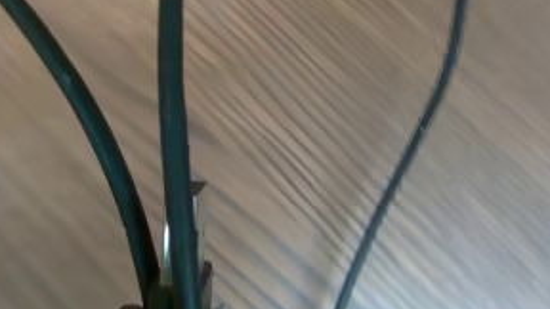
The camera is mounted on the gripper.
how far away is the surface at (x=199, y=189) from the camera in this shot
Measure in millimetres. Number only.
241
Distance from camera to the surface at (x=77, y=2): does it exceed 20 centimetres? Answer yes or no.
Yes
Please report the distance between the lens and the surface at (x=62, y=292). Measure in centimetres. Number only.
23.2
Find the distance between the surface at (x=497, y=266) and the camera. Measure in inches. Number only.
9.9
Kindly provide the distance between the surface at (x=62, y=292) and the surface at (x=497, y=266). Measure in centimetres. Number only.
16.6
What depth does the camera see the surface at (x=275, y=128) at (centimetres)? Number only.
25.3
